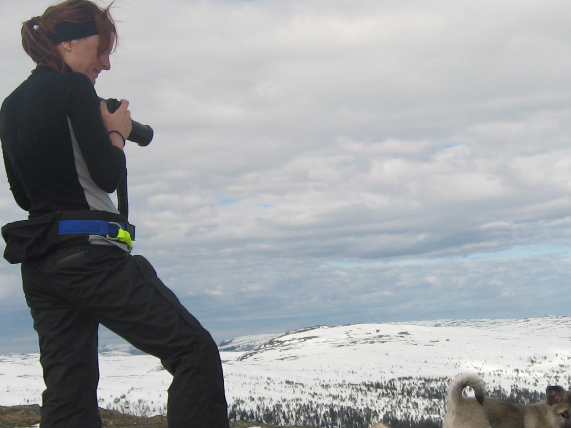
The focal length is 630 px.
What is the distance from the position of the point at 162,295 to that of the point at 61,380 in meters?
1.09

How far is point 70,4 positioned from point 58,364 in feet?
10.7

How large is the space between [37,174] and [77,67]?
3.83 feet

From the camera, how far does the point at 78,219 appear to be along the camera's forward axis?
5670 mm

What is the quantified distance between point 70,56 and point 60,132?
93cm

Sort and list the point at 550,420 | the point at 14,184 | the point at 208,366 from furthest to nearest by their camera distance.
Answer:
the point at 550,420 → the point at 14,184 → the point at 208,366

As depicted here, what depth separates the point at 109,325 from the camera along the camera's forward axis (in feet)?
18.4

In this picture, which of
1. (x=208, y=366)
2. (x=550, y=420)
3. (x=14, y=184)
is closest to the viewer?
(x=208, y=366)

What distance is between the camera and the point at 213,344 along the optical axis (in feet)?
17.9

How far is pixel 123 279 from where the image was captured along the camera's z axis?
551 centimetres

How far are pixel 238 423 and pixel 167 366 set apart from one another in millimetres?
43793

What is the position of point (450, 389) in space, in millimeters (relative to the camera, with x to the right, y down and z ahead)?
(1986, 2118, 7319)

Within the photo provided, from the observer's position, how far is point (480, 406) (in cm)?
710

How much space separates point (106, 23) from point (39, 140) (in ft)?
4.64

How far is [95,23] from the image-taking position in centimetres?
632

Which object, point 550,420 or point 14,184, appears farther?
point 550,420

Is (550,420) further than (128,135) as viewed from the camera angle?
Yes

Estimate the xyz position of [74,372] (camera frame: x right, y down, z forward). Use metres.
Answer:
(-1.78, 1.37, 5.57)

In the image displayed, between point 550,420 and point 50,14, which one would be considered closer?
point 50,14

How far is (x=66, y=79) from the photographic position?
587 cm

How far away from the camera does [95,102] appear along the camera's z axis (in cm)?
584

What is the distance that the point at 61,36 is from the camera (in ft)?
20.5

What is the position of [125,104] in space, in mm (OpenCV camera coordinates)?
(-1483, -1012, 6311)
